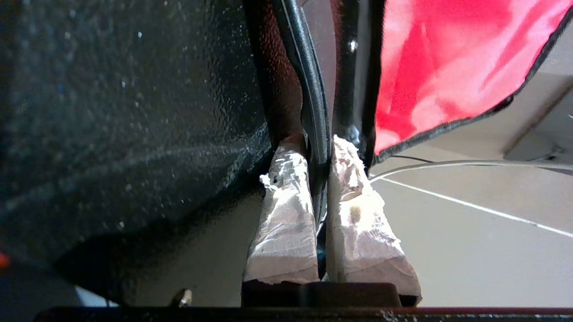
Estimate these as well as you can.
viewer distance to pixel (256, 107) ... 12.1 cm.
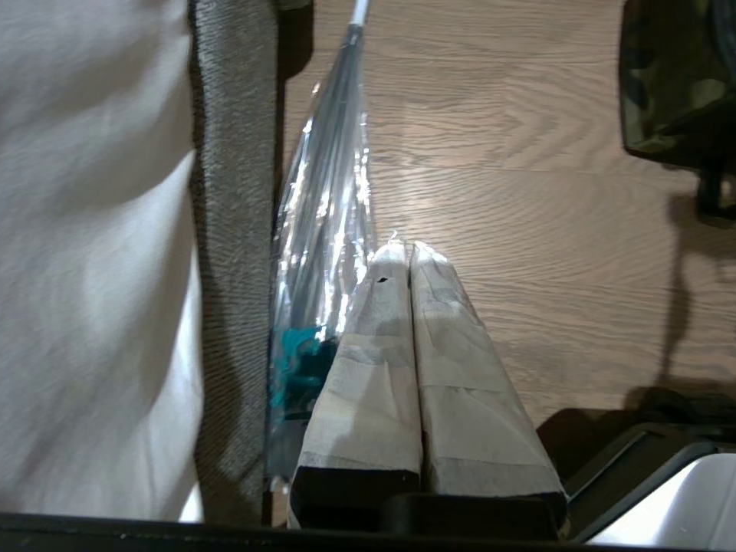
viewer distance to pixel (2, 311) ... 14.2 cm.
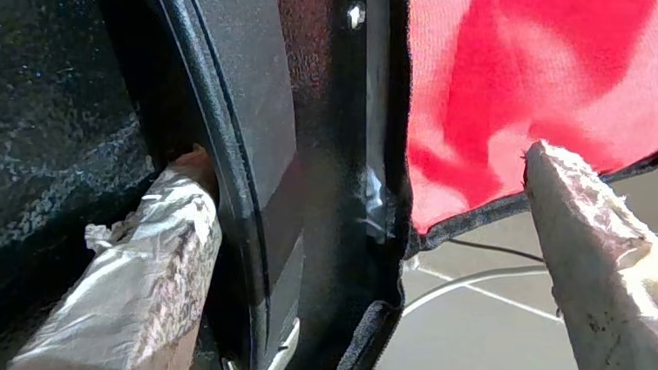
viewer distance to pixel (552, 352) ... 62.5 cm.
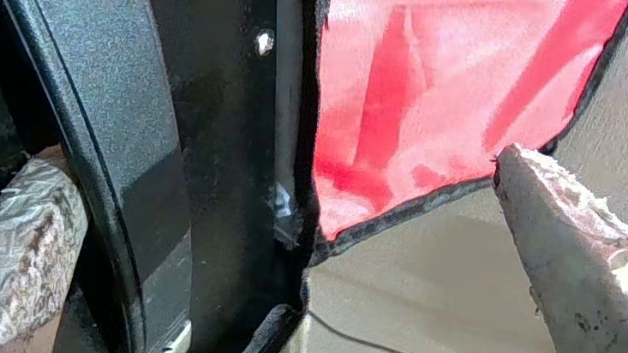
viewer distance to pixel (589, 160) ... 37.1 cm.
